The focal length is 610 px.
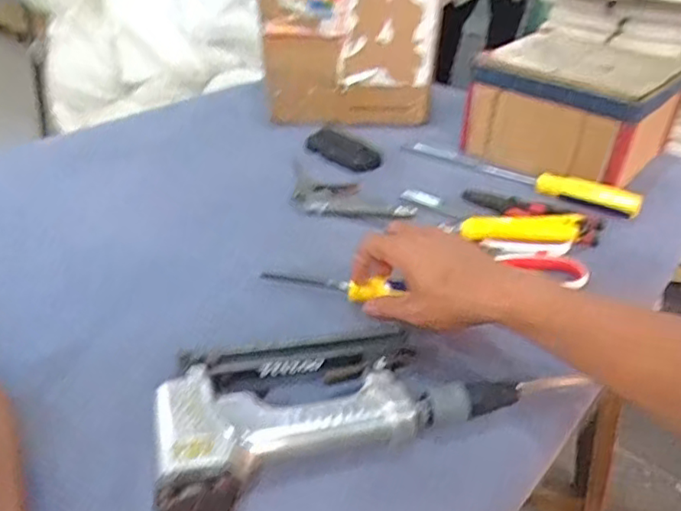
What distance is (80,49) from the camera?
1.632 meters

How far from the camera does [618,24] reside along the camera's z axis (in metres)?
1.488

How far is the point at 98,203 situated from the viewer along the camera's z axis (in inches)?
25.87

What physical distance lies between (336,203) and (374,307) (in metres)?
0.195

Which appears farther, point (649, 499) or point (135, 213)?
point (649, 499)

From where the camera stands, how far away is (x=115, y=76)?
166.9 centimetres

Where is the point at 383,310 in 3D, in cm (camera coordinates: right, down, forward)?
(3.5, 4.6, 50.6)

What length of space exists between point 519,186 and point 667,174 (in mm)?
208

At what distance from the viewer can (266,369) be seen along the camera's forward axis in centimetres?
45.1

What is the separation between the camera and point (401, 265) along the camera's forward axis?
0.480 m

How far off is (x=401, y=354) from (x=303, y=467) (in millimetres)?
131

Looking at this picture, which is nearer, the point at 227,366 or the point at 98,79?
the point at 227,366

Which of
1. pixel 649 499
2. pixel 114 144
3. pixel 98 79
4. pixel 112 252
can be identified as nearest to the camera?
pixel 112 252

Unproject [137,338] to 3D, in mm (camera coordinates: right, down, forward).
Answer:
(-173, 71, 522)

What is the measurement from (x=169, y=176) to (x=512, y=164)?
449 millimetres

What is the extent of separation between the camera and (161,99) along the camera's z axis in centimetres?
160.1

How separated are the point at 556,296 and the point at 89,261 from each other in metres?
0.426

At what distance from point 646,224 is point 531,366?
299mm

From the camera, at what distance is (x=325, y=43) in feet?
2.588

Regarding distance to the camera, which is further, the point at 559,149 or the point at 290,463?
the point at 559,149

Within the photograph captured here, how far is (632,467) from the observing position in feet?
4.092

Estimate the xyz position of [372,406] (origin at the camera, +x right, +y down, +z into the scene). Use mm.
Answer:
(22, 101, 409)

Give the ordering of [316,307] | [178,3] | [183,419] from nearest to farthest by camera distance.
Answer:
[183,419], [316,307], [178,3]
